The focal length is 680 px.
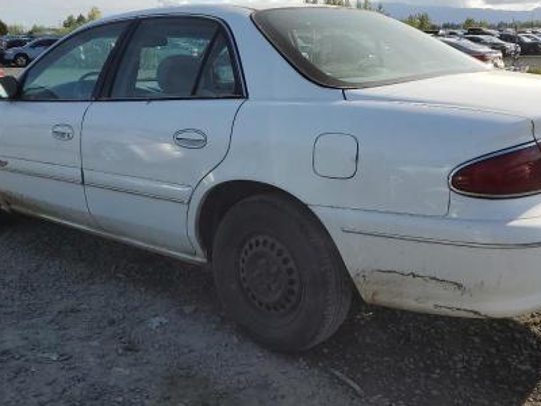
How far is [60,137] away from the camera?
3.94m

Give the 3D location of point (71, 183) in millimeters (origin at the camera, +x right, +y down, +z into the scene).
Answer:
(-1150, -113, 3917)

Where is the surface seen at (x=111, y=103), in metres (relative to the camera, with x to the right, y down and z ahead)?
(-0.86, -0.54, 3.68)

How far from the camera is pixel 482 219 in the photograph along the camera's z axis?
2.41 meters

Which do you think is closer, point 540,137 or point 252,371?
point 540,137

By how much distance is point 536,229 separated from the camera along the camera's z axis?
7.85ft

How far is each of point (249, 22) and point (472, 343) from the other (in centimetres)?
184

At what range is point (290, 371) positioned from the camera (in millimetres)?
2999

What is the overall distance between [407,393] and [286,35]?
1.67m

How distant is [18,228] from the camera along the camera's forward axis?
16.6 feet

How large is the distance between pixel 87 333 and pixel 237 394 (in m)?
0.96

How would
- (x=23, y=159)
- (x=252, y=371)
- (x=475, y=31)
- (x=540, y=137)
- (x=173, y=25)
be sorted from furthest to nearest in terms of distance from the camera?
(x=475, y=31), (x=23, y=159), (x=173, y=25), (x=252, y=371), (x=540, y=137)

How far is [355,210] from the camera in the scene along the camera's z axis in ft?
8.66

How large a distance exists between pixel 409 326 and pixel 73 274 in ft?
6.73

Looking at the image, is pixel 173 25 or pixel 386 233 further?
pixel 173 25

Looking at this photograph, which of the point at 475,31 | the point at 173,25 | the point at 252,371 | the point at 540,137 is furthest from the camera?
the point at 475,31

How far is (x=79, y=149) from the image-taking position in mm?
3809

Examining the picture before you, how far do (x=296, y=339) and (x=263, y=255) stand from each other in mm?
396

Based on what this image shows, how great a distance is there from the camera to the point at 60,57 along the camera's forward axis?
13.9ft

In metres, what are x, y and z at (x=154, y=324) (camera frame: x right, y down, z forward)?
(-0.59, 0.62, 3.47)

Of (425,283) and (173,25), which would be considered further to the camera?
(173,25)

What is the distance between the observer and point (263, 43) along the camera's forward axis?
123 inches

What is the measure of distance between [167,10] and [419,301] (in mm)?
2116
